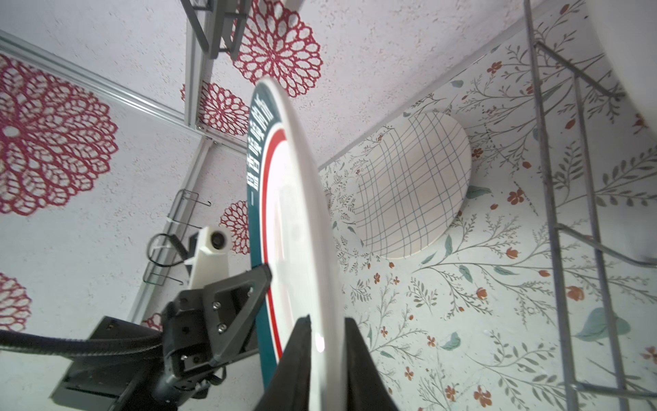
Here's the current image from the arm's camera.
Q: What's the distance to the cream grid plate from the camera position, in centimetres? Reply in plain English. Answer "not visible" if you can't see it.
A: 41.1 cm or so.
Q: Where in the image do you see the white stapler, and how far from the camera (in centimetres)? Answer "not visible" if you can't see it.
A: not visible
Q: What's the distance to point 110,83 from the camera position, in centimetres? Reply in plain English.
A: Around 63.8 cm.
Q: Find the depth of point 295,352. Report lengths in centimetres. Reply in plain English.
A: It's roughly 7.1 cm from the lens.
